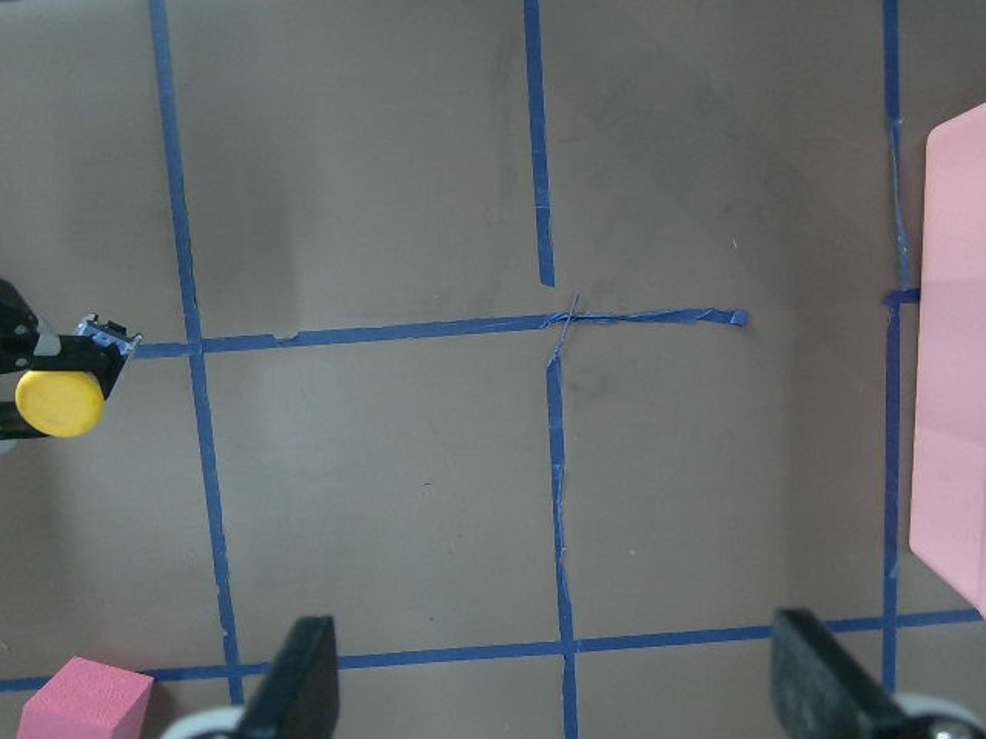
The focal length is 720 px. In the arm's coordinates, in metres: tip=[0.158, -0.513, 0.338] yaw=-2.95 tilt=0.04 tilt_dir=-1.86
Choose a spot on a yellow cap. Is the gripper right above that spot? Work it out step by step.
Yellow cap: pixel (59, 404)
Where the gripper would land: (508, 424)
Gap right in the picture ≈ -0.222 m
Gap up in the picture ≈ 0.035 m
Picture right, in the arm's axes = (cos(yaw), sin(yaw)) = (cos(-2.95), sin(-2.95)) = (-0.982, -0.190)
Picture up, in the arm's axes = (-sin(yaw), cos(yaw)) = (0.190, -0.982)
Move = gap right * picture right + gap up * picture up = -0.222 * (-0.982, -0.190) + 0.035 * (0.190, -0.982) = (0.225, 0.008) m
Goal = tip + move = (0.158, -0.513) + (0.225, 0.008) = (0.383, -0.505) m
Distance to move = sqrt(0.225^2 + 0.008^2) = 0.225 m
Lined up (within 0.02 m)? 0.225 >= 0.02, so no
